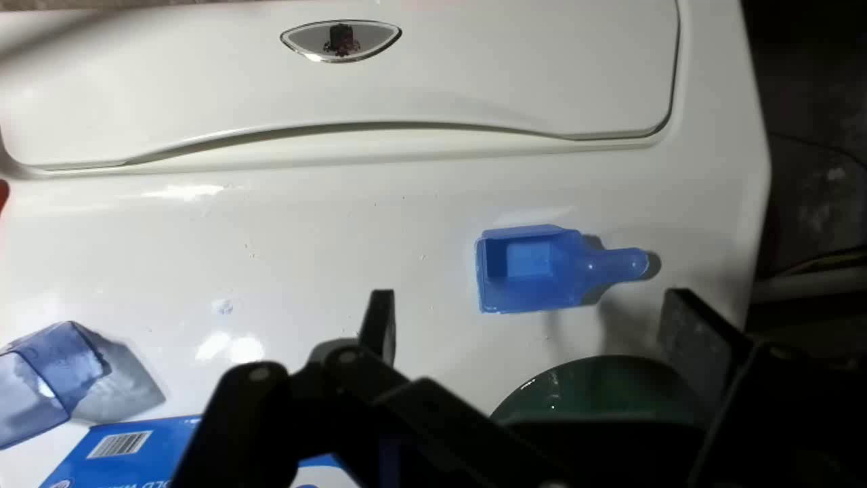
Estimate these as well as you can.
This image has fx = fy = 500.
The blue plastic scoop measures 6.1 centimetres across.
